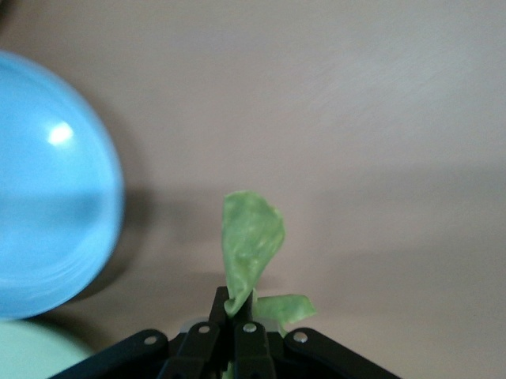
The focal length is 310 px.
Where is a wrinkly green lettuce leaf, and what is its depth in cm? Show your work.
Pixel: (251, 225)
Endpoints: (223, 253), (274, 253)
Span in the image = 274 − 223 = 51 px
Actual span ≈ 2.5 cm
Depth = focal length × actual span ÷ span in the image = 310 × 2.5 ÷ 51 = 15.2 cm
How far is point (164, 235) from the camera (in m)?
0.249
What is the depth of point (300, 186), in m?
0.243
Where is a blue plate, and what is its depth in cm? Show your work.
Pixel: (62, 181)
Endpoints: (61, 80), (61, 303)
Span in the image = 303 − 80 = 223 px
Actual span ≈ 16.8 cm
Depth = focal length × actual span ÷ span in the image = 310 × 16.8 ÷ 223 = 23.4 cm
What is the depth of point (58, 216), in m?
0.233
